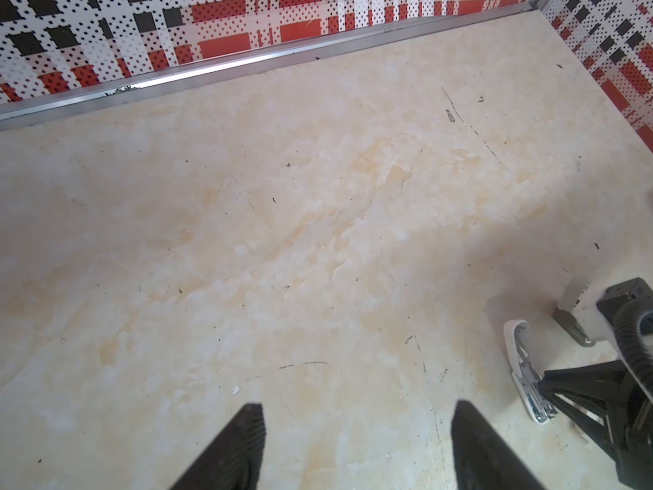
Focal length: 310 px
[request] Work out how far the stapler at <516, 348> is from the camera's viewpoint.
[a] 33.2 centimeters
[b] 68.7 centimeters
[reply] [a]
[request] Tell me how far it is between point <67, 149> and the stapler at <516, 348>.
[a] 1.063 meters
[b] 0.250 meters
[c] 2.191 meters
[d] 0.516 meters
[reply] [d]
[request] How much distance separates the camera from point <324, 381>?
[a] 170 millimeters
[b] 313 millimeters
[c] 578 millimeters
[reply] [b]
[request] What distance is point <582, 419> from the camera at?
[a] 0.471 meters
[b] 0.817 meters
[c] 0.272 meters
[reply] [c]
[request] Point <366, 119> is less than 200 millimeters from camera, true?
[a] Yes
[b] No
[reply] [b]
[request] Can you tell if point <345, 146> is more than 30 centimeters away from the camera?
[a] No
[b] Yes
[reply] [b]
